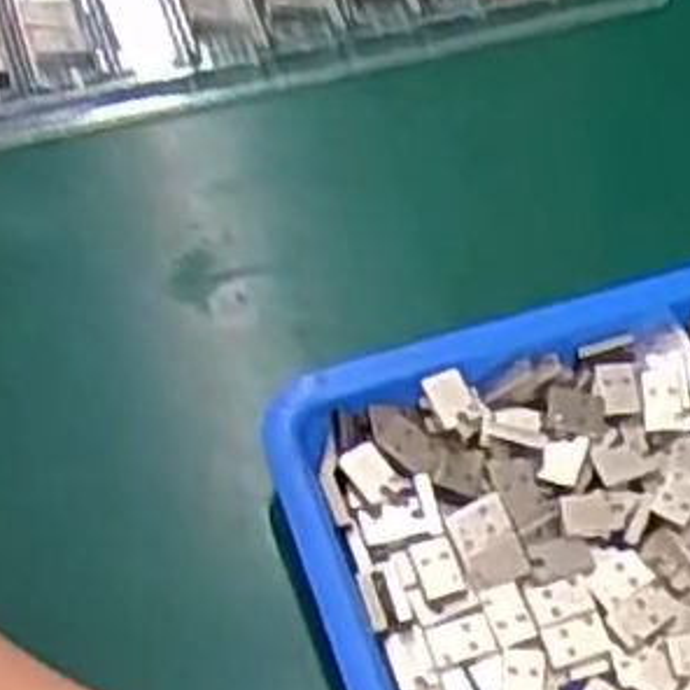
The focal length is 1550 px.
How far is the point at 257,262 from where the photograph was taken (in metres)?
0.569

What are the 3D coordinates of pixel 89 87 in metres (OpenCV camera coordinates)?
(-0.088, -0.089, 0.555)

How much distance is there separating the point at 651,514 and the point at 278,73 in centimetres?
21.7

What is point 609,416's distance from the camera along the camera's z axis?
0.465 m

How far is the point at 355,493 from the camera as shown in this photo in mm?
447

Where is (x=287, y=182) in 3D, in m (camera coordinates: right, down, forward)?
(-0.020, -0.058, 0.563)

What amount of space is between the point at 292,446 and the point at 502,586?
7.3 centimetres

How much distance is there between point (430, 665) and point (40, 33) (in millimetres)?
278

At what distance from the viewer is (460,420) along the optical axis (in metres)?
0.458

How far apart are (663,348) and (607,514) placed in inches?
2.31

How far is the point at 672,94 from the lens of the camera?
0.796 m

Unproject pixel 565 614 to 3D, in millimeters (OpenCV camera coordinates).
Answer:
(62, 76, 434)

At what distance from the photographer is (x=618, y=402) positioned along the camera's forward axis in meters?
0.467

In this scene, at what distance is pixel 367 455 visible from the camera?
451 mm

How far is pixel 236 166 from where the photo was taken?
0.552m

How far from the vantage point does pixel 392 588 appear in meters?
0.436
